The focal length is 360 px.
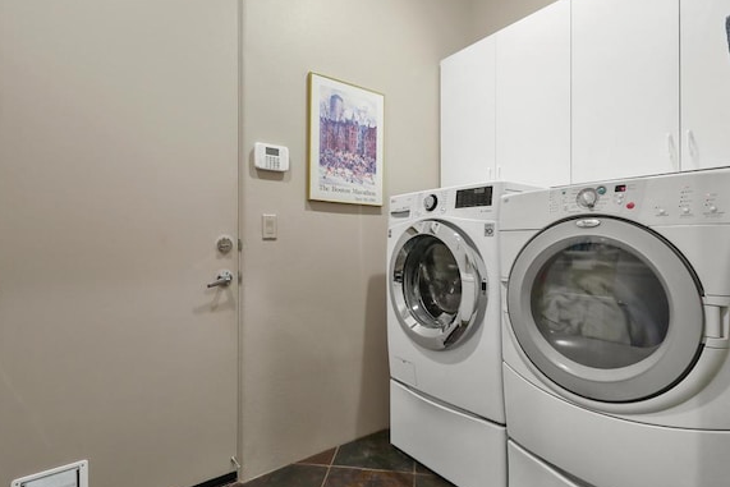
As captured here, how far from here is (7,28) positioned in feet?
3.67

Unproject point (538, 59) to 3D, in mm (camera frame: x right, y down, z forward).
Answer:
(819, -870, 1675)

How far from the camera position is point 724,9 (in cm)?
119

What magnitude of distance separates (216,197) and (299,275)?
0.51 metres

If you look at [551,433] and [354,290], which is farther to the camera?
[354,290]

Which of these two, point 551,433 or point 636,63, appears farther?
point 636,63

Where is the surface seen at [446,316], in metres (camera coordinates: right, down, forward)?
(0.35, 0.31, 1.55)

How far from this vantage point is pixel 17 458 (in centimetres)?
118

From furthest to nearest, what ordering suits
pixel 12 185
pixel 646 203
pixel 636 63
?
pixel 636 63 > pixel 12 185 > pixel 646 203

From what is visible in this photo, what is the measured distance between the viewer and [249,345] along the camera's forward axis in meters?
1.57

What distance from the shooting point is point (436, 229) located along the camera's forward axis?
1.48 metres

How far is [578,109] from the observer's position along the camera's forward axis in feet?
5.09

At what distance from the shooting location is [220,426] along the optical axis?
60.3 inches

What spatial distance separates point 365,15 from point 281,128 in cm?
82

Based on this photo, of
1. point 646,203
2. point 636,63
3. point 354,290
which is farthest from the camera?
point 354,290

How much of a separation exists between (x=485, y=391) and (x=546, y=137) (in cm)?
117

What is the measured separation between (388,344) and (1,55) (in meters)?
1.87

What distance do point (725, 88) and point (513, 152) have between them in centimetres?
76

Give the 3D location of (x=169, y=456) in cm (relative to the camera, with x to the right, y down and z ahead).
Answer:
(-77, 84, 143)

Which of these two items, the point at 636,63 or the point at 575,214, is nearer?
the point at 575,214

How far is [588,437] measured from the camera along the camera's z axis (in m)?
1.06

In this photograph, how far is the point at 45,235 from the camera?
3.91 feet

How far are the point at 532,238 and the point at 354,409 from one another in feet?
4.22
